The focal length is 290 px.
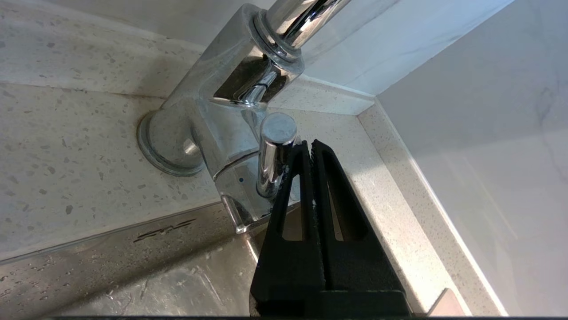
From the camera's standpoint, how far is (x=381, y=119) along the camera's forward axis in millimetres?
537

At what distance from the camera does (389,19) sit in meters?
0.346

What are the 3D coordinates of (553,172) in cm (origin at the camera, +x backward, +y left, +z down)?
(-41.6, -40.0, 0.7)

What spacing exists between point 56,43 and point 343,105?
1.348 feet

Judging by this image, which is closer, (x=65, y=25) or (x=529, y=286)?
(x=65, y=25)

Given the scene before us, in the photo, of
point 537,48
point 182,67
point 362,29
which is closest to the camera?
point 182,67

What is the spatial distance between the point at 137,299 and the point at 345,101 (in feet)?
1.379

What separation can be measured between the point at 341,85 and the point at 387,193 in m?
0.210

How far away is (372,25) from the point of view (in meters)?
0.338

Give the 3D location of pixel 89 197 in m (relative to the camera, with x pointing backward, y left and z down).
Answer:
(-0.184, 0.122, 0.019)

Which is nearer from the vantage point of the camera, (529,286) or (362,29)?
(362,29)

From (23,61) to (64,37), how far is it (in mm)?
28

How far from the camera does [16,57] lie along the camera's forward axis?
172 millimetres

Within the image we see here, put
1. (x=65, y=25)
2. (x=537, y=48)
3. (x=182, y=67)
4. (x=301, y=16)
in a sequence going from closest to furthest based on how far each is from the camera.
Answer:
(x=301, y=16)
(x=65, y=25)
(x=182, y=67)
(x=537, y=48)

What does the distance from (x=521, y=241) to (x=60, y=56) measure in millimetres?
606

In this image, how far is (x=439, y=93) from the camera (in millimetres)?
483

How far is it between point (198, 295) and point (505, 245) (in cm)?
47.9

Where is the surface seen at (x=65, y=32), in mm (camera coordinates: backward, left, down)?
(-176, 132, -83)

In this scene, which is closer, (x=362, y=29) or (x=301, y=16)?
(x=301, y=16)

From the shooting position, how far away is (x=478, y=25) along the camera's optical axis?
44.9 centimetres

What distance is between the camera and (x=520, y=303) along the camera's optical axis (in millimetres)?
450

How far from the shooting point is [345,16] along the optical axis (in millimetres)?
303

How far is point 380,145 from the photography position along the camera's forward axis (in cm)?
54.2
